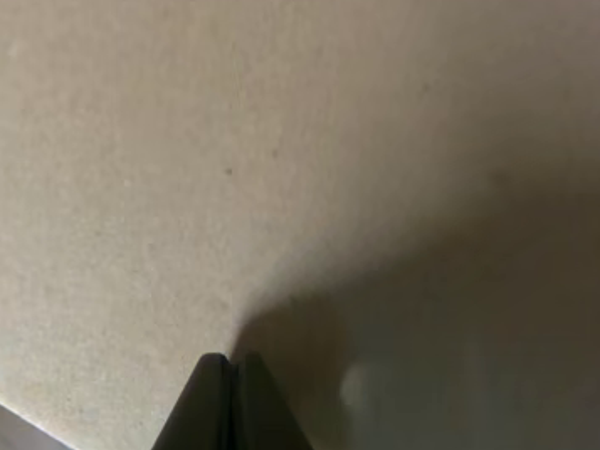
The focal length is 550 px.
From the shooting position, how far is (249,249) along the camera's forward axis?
0.307 feet

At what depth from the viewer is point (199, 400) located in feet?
0.248

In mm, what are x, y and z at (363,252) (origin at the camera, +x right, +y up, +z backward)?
(10, -4, -93)

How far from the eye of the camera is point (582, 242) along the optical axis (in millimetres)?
93

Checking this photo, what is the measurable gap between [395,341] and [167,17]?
0.221 ft

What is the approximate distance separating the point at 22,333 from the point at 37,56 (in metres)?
0.051

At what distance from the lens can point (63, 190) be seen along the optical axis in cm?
9.3

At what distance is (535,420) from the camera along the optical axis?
0.309 ft

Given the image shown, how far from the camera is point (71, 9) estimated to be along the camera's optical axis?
0.298 ft

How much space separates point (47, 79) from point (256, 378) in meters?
0.063

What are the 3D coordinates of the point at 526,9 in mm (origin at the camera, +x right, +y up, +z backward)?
(36, 35, -92)

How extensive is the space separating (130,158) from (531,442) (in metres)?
0.081

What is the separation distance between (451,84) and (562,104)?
0.018m

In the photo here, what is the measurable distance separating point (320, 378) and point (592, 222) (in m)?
0.051

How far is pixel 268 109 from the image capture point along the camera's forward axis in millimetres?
91

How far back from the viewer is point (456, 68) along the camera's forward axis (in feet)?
0.301

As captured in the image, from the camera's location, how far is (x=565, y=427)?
0.094m

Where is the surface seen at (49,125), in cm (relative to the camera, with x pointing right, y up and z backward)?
(-4.5, 1.8, -9.2)
